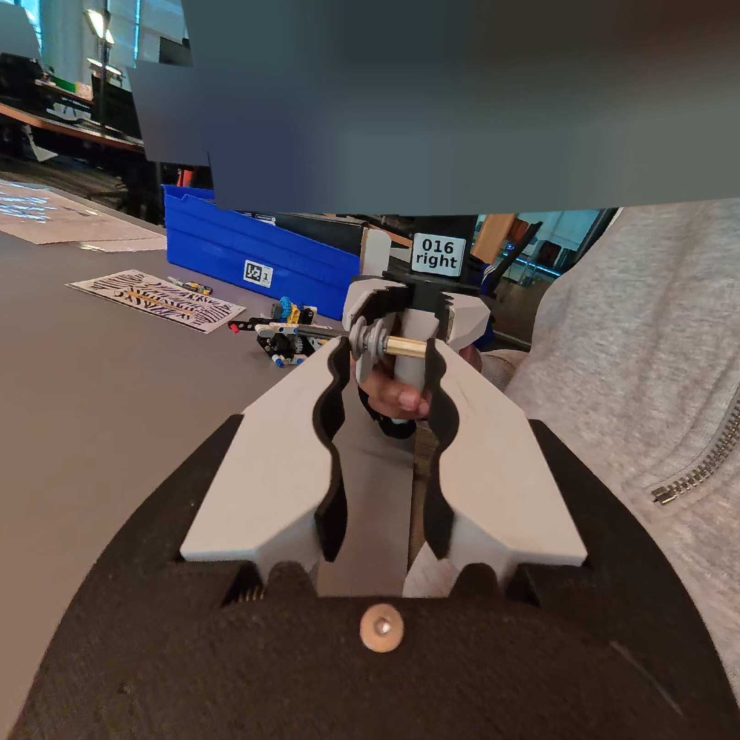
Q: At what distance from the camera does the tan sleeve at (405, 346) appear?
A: It's 15.1 cm away.
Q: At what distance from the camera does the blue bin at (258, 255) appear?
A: It's 53.9 cm away.
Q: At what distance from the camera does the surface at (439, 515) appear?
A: It's 7.2 cm away.
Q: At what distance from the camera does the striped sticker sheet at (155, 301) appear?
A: It's 42.5 cm away.
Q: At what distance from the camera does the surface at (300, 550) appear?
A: It's 6.8 cm away.
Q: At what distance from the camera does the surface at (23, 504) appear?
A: It's 18.0 cm away.
